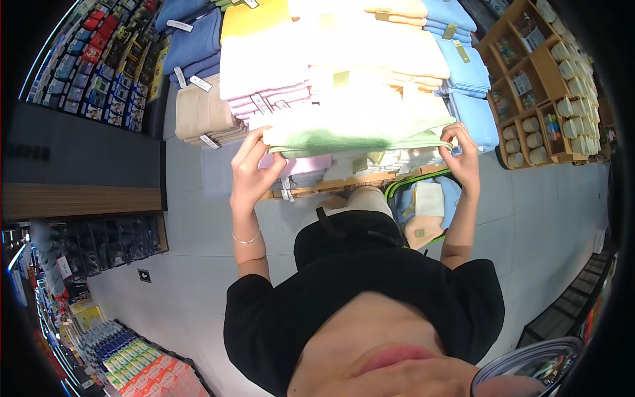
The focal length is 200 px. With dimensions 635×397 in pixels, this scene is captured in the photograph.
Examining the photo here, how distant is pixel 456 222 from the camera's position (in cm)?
35.0

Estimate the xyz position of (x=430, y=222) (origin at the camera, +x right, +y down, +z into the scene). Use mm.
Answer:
(602, 124, 927)

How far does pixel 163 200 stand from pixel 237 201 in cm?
191.7

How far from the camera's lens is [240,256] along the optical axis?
40.5 cm

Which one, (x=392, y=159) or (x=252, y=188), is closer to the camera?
(x=252, y=188)

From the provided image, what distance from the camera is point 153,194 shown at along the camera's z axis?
135.6 centimetres

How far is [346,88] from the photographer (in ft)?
1.436

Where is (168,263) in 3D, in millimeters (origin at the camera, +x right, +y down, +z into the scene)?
(-1568, 705, 1703)

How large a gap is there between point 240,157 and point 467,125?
58.5cm

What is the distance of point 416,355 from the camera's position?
66 mm

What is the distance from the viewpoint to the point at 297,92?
0.433 meters

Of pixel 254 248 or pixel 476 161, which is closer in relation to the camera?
pixel 476 161

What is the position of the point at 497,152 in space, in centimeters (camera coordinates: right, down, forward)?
(167.2, -42.1, 124.8)

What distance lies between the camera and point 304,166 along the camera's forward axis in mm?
501

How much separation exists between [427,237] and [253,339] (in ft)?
3.332

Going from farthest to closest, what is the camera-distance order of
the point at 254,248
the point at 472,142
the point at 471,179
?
the point at 254,248, the point at 471,179, the point at 472,142

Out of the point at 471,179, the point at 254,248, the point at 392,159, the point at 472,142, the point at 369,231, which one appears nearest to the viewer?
the point at 472,142

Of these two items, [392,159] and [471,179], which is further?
[392,159]

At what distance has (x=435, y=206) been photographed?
35.88 inches

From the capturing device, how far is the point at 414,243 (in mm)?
945

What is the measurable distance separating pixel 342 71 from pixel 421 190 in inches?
30.86

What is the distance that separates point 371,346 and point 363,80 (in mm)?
511

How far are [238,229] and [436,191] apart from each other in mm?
971
